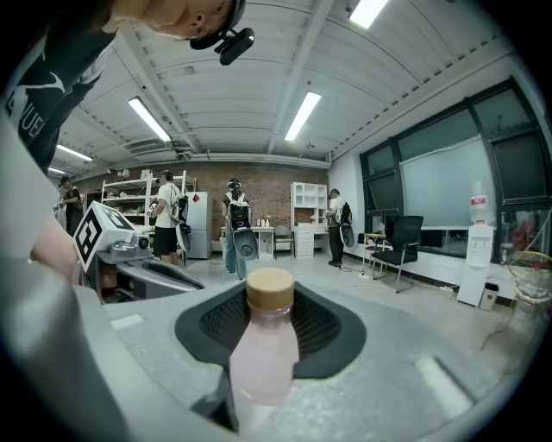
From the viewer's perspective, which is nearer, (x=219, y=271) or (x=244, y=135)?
(x=219, y=271)

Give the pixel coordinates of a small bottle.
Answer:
[263,346]

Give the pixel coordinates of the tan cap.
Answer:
[269, 289]

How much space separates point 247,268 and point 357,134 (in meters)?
3.643

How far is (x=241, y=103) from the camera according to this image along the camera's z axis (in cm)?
171.1

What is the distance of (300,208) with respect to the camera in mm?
3439

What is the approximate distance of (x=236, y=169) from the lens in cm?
326.3

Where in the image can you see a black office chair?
[397, 244]

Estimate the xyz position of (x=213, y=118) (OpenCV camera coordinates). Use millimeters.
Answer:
(-1167, -1925, 2004)

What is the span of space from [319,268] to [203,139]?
3.823 metres

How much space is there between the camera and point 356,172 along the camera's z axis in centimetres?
270.0

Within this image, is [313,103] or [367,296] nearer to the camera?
[367,296]

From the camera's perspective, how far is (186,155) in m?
2.723

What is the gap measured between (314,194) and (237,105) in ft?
8.609

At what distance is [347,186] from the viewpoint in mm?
2956

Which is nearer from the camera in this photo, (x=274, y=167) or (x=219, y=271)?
(x=219, y=271)

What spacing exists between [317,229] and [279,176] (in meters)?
1.715

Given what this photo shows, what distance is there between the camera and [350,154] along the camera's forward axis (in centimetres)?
274.9

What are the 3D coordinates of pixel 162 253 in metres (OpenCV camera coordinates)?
(-1.395, 0.425, 1.312)

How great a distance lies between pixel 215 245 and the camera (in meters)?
3.155
